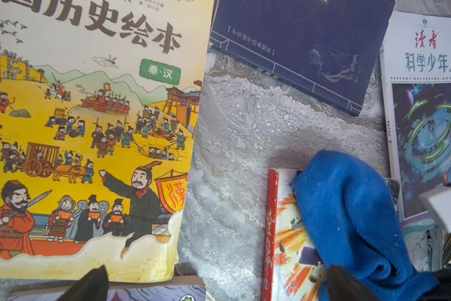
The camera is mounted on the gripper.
### To extend this photo's scene beyond the gripper, continuing away from the book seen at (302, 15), should I add canvas on the right or left edge?
Left

### Is the book neither right of the centre nor in the exact middle of the photo?
No

